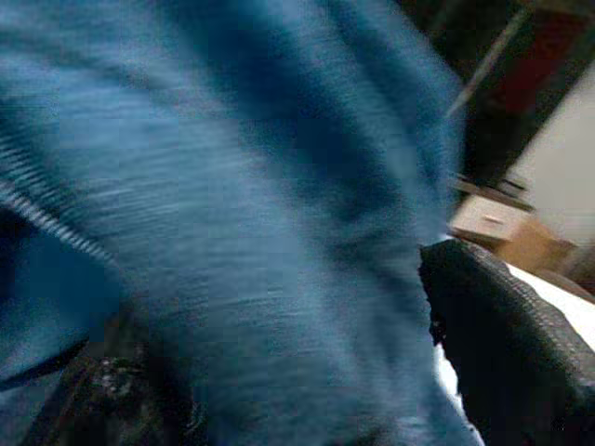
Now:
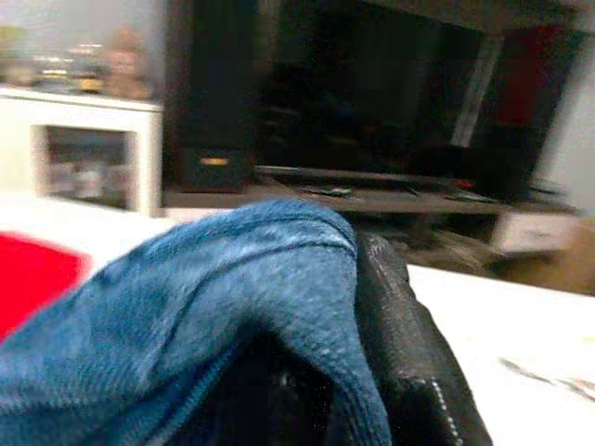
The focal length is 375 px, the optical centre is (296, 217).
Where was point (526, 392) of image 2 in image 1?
hidden
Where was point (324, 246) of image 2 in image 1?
moved
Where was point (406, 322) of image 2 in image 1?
on the gripper
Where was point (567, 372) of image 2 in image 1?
hidden
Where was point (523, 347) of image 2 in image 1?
hidden
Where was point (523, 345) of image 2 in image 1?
hidden
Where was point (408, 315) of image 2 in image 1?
on the gripper
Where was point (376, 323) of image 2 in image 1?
on the gripper
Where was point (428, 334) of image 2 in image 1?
on the gripper
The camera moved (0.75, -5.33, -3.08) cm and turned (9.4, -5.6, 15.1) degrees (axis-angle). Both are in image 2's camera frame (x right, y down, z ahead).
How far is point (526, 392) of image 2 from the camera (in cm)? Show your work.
Same point in image 1: hidden, so can't triangulate
Depth by eye ≈ 39.5 cm
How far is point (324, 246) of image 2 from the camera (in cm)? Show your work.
Same point in image 1: it moved, so can't triangulate
Depth by eye ≈ 6.9 cm
